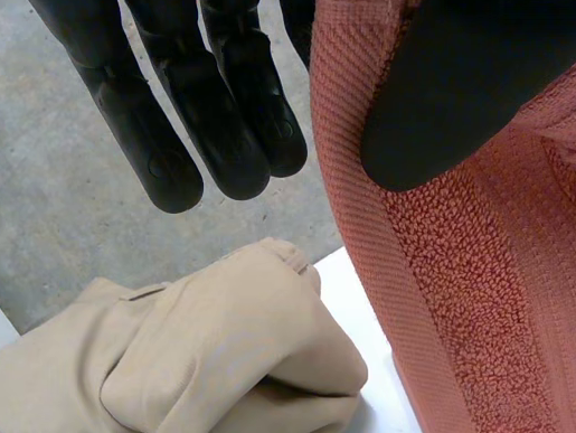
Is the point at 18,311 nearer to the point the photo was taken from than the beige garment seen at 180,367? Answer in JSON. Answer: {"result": false}
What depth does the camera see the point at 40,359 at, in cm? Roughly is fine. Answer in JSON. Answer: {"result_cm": 31}
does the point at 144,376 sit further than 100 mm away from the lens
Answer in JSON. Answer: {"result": true}
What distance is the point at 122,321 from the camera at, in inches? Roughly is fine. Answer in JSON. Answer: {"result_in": 12}
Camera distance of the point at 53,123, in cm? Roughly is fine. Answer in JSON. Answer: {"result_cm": 57}
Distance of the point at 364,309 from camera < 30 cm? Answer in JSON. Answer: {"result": false}
